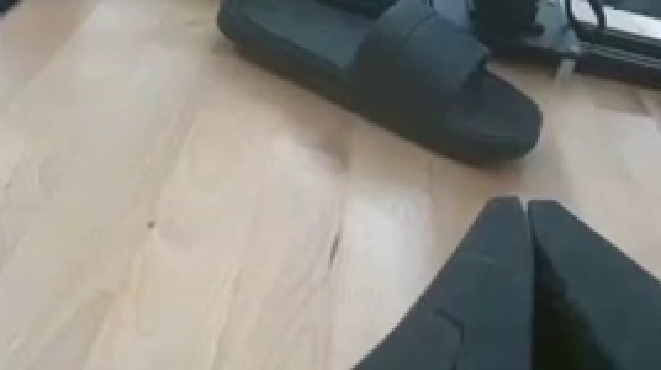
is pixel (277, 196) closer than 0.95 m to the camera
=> yes
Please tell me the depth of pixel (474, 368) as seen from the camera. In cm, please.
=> about 6.3 cm
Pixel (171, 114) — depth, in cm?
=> about 48.2 cm
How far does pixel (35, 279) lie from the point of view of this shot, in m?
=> about 0.358 m
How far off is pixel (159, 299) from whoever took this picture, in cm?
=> about 36.0 cm
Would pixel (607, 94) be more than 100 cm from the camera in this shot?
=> no
